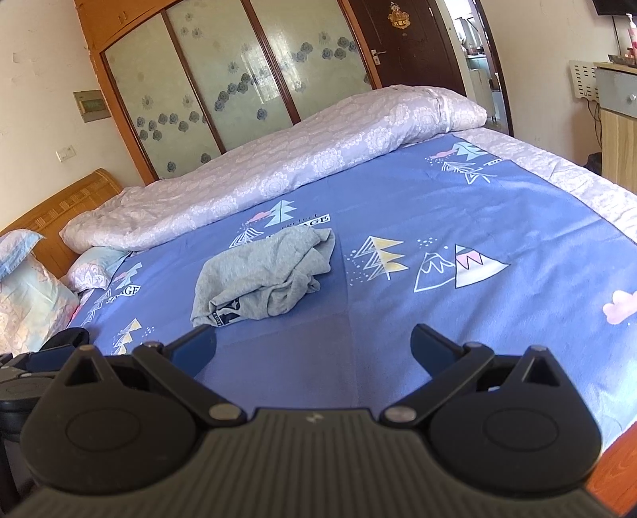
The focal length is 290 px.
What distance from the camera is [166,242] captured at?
1037 millimetres

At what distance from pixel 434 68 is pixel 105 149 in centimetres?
280.4

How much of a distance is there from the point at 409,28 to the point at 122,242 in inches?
103.90

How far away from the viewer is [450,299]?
356mm

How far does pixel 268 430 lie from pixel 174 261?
0.89m

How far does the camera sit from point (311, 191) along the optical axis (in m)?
0.89

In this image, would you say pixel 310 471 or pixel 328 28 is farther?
pixel 328 28

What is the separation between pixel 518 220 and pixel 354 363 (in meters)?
0.36

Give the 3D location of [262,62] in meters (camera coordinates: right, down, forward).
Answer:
(-0.386, -1.456, 1.869)

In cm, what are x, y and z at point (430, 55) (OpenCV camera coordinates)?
(102.5, -177.1, 203.5)

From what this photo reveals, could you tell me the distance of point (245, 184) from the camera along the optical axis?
0.97 meters

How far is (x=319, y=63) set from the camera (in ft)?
6.22

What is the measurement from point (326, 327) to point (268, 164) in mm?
808

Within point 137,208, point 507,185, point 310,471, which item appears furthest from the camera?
point 137,208

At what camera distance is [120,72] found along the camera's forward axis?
1696 millimetres

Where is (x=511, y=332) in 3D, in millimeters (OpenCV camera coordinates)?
(221, 85, 271)

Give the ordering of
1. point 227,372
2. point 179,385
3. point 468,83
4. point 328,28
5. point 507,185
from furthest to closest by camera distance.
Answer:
point 468,83 → point 328,28 → point 507,185 → point 227,372 → point 179,385

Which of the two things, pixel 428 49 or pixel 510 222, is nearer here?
pixel 510 222

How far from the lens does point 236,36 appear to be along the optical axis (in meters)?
1.74

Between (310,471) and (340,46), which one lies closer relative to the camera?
(310,471)

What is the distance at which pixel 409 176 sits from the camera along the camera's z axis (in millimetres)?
714

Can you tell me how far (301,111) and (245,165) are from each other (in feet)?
3.72

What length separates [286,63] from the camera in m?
1.89
